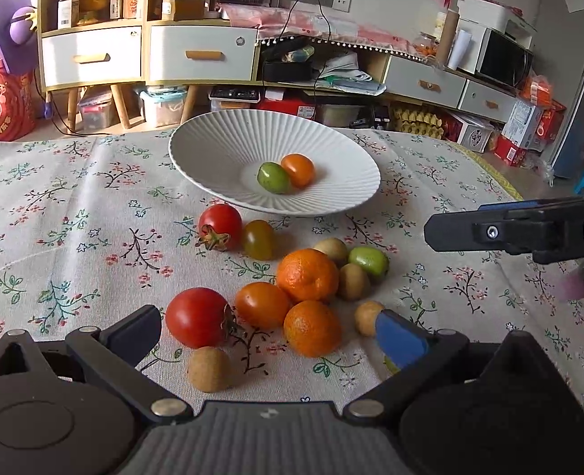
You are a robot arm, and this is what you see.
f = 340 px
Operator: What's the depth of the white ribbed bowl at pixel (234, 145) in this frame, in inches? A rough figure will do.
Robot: Around 14 inches.
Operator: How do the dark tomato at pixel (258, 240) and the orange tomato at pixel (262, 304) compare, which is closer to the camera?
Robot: The orange tomato.
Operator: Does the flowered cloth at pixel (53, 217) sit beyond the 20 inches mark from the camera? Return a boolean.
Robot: False
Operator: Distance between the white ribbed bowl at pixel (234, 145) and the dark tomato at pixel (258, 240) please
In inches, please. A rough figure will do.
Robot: Around 6 inches.
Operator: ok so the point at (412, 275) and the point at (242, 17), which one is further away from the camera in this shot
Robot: The point at (242, 17).
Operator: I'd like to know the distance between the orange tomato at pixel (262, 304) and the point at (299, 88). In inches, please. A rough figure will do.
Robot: Around 44 inches.
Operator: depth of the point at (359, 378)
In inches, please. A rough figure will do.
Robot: Around 8 inches.
